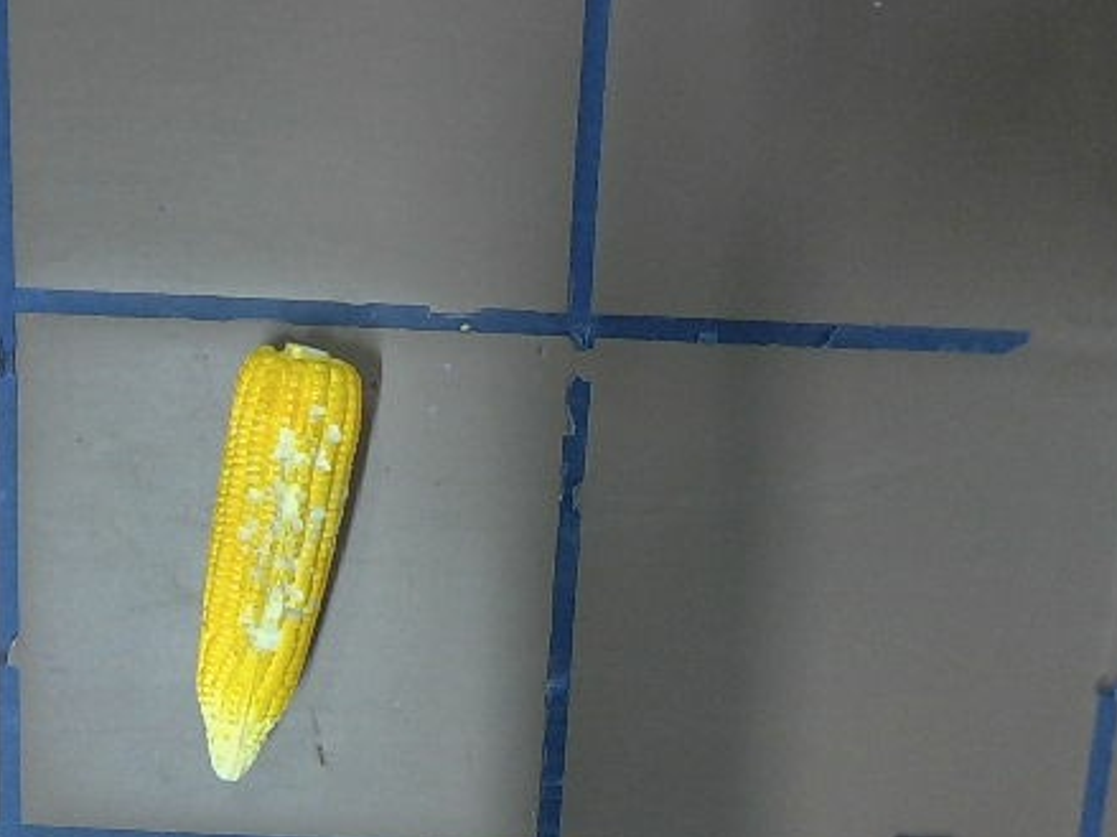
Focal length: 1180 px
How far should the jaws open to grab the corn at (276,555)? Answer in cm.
4.9

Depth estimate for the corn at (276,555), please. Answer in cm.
45.9

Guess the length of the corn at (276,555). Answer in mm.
182

